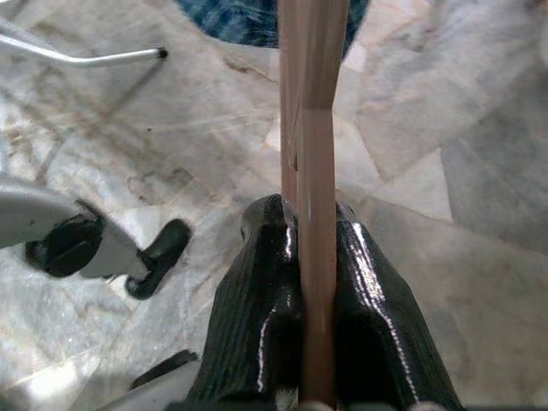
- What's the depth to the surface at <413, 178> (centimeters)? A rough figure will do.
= 75
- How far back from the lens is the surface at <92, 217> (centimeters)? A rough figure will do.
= 45
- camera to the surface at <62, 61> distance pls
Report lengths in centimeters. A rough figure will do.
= 76
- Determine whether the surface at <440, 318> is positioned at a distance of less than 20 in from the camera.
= no
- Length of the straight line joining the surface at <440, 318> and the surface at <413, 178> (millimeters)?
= 287
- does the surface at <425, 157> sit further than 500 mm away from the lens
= yes
